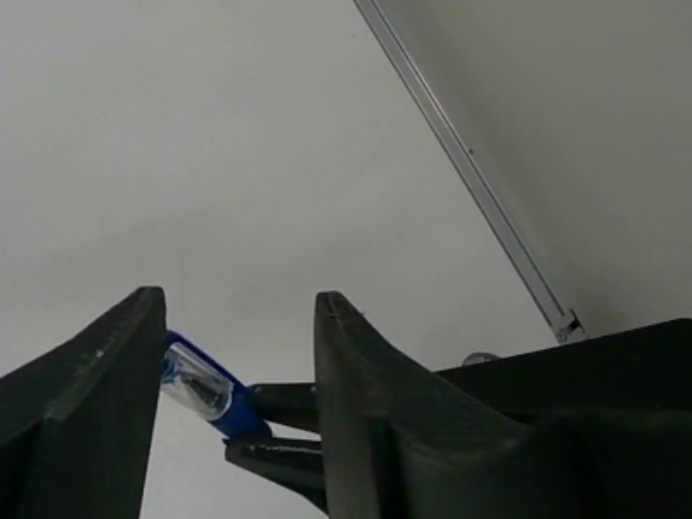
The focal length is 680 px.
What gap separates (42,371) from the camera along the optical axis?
0.091 metres

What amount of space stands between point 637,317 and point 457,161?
256 mm

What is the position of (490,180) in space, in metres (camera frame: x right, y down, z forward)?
(0.159, -0.089, 0.776)

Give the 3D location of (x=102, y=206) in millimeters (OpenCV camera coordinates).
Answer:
(-171, -37, 457)

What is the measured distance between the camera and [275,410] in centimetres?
18.9

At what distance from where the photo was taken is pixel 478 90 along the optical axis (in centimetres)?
79.4

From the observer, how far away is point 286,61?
2.053 ft

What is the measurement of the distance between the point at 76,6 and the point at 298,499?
1.340 ft

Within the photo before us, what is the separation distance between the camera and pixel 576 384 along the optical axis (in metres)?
0.178

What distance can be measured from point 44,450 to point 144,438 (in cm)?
5.7

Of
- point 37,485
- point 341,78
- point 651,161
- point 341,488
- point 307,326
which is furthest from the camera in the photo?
point 651,161

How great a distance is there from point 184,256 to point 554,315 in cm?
41.9

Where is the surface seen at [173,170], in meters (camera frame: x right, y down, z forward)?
(-0.132, -0.068, 0.505)

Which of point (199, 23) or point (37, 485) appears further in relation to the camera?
point (199, 23)

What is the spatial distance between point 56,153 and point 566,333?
53.0 centimetres

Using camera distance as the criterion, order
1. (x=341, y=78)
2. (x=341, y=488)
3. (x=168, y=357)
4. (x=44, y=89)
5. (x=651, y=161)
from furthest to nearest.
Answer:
1. (x=651, y=161)
2. (x=341, y=78)
3. (x=44, y=89)
4. (x=168, y=357)
5. (x=341, y=488)

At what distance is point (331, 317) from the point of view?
12.3 cm

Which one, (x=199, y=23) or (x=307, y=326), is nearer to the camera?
(x=307, y=326)

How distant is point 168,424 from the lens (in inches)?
16.90

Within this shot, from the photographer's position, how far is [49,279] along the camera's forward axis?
416 millimetres

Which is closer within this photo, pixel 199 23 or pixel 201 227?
pixel 201 227

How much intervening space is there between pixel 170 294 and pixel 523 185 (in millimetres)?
477

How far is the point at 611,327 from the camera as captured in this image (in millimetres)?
789
